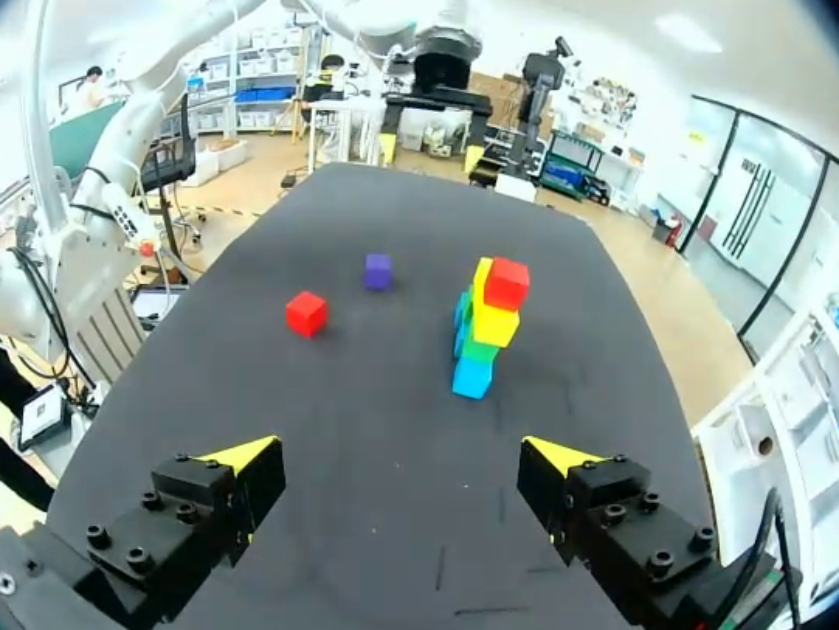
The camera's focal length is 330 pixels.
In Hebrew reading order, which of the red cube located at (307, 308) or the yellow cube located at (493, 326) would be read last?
The red cube
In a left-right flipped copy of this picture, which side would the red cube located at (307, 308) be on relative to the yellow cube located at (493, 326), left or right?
Right
